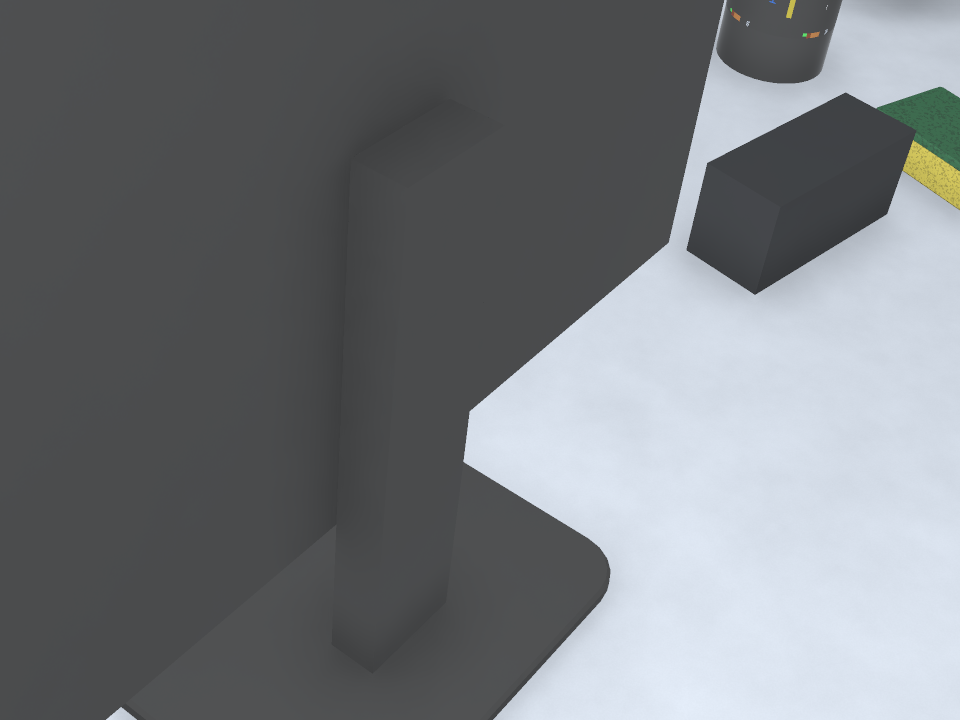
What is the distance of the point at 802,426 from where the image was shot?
0.809 m

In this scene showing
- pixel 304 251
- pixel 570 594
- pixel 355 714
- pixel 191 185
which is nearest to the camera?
pixel 191 185

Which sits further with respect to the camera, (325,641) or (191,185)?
(325,641)

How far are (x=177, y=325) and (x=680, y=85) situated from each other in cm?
33.6

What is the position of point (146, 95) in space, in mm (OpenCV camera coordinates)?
(-91, -72, 379)

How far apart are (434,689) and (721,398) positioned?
0.276 m

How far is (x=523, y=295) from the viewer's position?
2.123 ft

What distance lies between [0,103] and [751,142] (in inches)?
25.31

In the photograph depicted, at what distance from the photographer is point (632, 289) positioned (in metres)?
0.890

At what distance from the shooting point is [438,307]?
0.521 metres

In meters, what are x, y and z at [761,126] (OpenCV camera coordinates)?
(0.213, -0.177, 1.056)

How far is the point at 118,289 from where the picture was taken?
407mm

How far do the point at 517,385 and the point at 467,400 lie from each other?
230 millimetres

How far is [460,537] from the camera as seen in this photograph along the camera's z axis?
70.7cm

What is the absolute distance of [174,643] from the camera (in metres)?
0.532

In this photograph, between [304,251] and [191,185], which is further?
[304,251]

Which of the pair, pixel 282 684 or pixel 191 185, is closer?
pixel 191 185

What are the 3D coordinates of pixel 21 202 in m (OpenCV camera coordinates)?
(-0.118, -0.041, 0.359)

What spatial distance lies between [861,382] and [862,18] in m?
0.488

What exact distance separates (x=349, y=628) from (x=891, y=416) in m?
0.368

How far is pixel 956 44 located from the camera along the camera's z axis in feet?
3.893

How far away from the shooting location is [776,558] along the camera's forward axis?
73.0 cm

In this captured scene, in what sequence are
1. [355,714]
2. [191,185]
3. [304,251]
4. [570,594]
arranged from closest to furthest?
1. [191,185]
2. [304,251]
3. [355,714]
4. [570,594]
